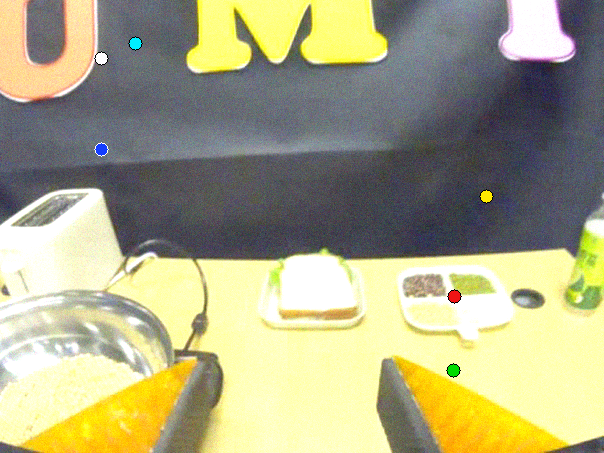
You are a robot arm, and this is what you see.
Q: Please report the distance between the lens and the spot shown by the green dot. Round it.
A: Roughly 48cm.
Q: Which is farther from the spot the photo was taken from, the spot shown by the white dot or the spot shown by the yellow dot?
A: The spot shown by the yellow dot.
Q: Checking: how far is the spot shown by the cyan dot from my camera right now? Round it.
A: Roughly 67cm.
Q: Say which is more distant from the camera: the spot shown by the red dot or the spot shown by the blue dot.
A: The spot shown by the blue dot.
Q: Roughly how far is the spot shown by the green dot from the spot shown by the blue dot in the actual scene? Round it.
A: Roughly 74cm.
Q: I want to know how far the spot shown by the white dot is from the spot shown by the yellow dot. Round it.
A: Roughly 82cm.
